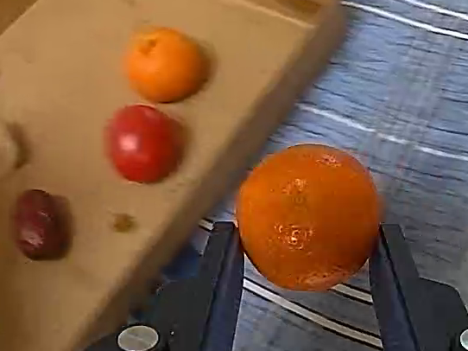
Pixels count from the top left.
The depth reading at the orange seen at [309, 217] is 106 mm.
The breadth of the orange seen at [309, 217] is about 32 mm.
